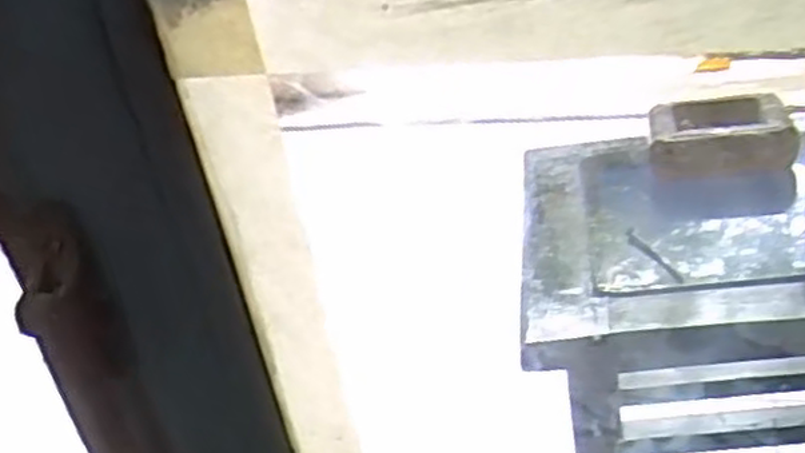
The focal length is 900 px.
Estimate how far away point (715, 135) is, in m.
0.913
